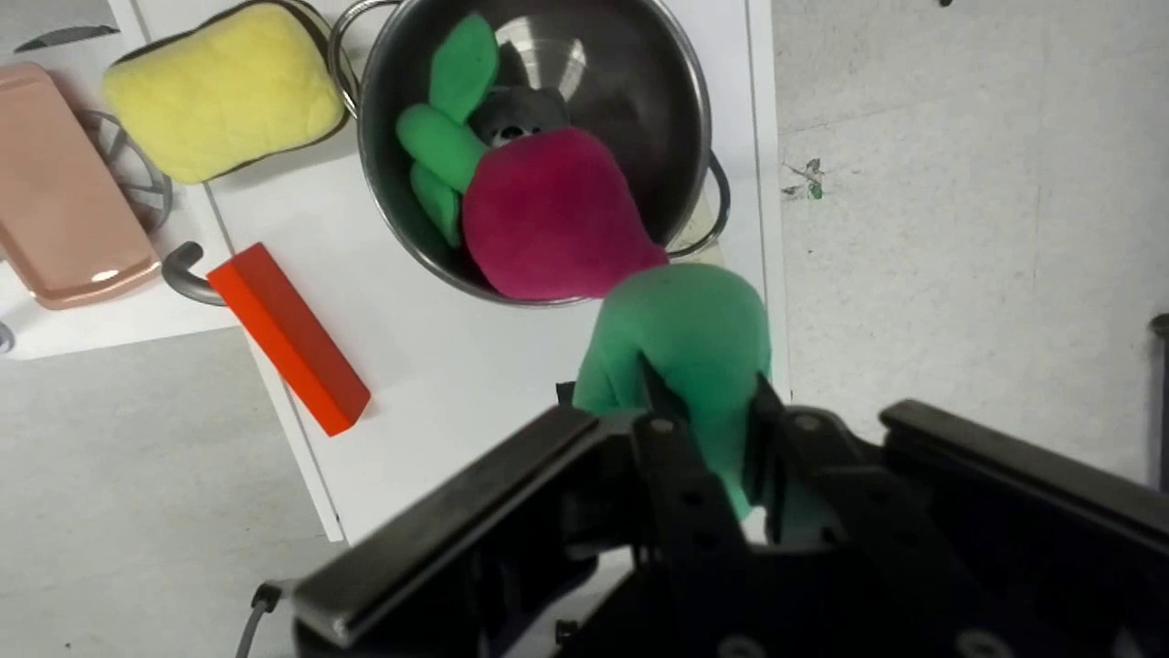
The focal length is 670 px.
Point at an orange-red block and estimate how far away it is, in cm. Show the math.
Position in the image: (290, 338)
Endpoints: (232, 258), (356, 421)
Apparent span = √((356 − 232)² + (421 − 258)²) = 205 px
Real span ≈ 8.9 cm
Distance from the camera = focal length × real span / apparent span = 670 × 8.9 / 205 = 29.1 cm
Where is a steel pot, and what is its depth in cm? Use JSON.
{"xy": [638, 82], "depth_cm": 25.0}
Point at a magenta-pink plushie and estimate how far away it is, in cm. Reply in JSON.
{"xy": [557, 214], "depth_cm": 21.6}
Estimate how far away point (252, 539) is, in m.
1.417
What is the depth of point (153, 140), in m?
0.243
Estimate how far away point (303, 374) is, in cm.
29.7
